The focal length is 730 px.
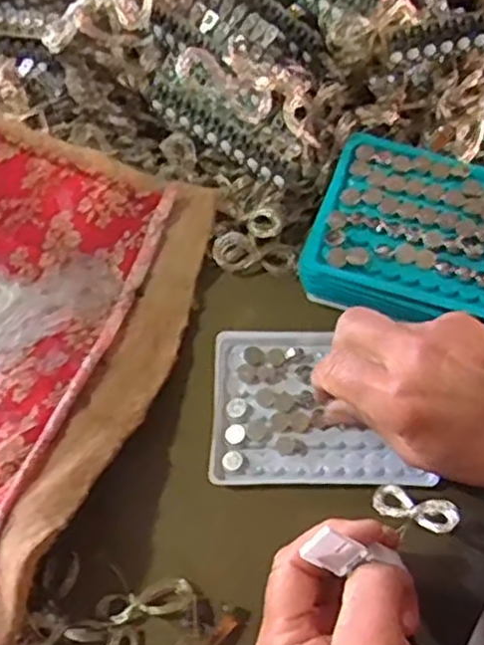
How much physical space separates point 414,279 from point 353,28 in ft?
0.494

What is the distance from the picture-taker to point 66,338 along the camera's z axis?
44.1 centimetres

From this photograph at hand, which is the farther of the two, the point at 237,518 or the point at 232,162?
the point at 232,162

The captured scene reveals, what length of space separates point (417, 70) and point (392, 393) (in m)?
0.207

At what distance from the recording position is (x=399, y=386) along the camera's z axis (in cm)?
34.2

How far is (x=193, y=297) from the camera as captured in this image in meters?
0.463

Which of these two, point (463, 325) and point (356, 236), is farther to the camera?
point (356, 236)

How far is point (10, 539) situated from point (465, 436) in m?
0.229

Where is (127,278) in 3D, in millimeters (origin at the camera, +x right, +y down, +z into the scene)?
(-69, -25, 465)

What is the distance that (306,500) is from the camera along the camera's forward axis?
0.397 metres

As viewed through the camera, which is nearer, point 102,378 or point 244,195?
point 102,378

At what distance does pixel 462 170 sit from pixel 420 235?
0.049m

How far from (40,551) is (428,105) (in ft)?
1.108

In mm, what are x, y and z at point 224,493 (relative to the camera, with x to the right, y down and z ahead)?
(-10, 97, 407)

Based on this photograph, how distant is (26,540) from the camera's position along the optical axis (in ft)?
1.180

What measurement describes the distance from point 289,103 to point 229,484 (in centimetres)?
22.0

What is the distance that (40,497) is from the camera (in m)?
0.374

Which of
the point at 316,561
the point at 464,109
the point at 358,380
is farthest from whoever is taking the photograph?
the point at 464,109

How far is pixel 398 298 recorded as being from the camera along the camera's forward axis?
413 millimetres

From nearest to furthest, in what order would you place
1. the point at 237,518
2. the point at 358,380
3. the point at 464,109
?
the point at 358,380 → the point at 237,518 → the point at 464,109

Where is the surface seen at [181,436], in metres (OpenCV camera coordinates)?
(-0.035, 0.068, 0.432)

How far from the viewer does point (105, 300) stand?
459 millimetres

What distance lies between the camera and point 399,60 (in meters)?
0.437
